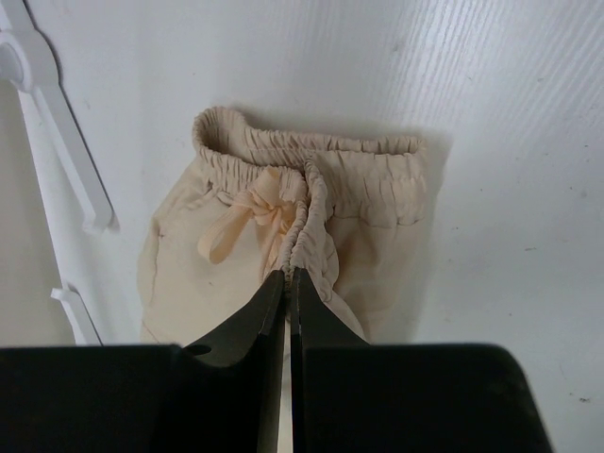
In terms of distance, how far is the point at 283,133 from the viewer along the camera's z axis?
0.742ft

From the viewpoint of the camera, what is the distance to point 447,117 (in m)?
0.20

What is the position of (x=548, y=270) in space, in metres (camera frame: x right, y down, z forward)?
(0.136, 0.023, 0.204)

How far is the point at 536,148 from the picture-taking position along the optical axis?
18.6 cm

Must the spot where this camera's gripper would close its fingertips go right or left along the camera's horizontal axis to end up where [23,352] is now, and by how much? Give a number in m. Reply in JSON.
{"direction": "left", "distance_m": 0.021}

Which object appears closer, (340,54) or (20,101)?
(340,54)

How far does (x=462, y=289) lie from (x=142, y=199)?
0.32m

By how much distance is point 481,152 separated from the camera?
20.0 centimetres

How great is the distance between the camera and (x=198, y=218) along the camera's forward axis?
27.4 centimetres

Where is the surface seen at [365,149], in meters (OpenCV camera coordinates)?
(0.036, -0.046, 0.217)

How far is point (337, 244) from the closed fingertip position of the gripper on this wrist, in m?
0.09

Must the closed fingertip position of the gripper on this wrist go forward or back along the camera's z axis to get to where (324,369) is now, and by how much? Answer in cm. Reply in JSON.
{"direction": "back", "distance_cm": 11.7}

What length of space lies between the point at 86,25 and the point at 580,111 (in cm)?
38.4

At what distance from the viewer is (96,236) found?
1.557 ft

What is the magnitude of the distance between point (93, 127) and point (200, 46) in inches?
7.24

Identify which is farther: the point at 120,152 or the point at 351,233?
the point at 120,152

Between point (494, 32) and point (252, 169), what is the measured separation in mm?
146

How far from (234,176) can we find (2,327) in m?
0.57

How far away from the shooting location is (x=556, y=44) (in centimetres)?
16.7

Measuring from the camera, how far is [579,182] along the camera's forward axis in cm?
18.1

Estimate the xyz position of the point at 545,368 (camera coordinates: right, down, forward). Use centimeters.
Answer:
(14.9, 8.6, 22.7)

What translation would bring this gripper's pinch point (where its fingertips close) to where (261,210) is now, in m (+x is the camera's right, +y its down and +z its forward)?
(-0.019, -0.030, 0.065)

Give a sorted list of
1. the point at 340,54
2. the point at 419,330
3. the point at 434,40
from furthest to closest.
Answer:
the point at 419,330
the point at 340,54
the point at 434,40

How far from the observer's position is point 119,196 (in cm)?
41.0

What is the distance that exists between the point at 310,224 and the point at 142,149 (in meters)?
0.25

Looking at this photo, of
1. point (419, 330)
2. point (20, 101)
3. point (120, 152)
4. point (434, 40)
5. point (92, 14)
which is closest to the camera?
point (434, 40)

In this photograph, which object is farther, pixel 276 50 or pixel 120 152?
pixel 120 152
